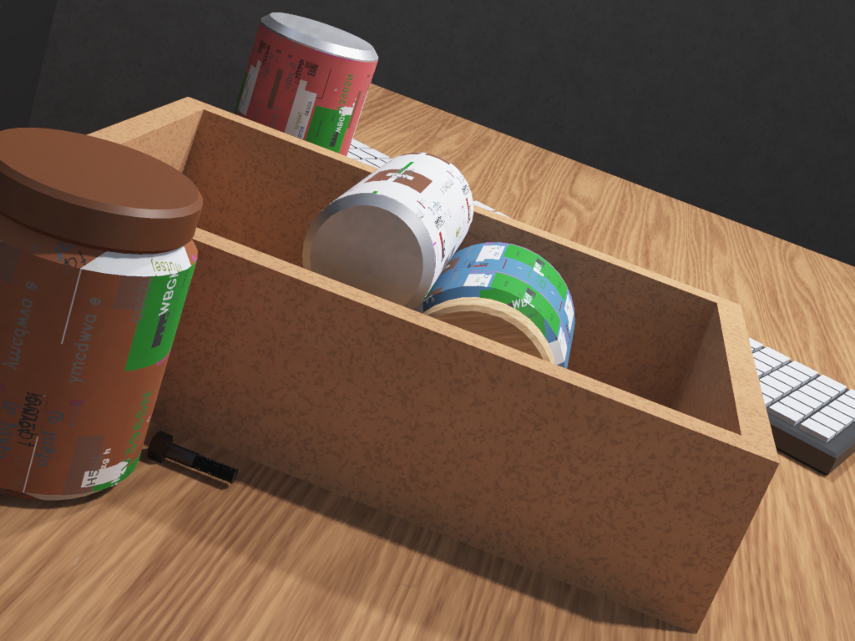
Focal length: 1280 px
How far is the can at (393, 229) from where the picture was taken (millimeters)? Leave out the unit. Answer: 493
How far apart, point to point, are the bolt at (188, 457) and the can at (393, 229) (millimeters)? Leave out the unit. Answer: 116
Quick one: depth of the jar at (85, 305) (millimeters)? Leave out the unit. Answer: 385
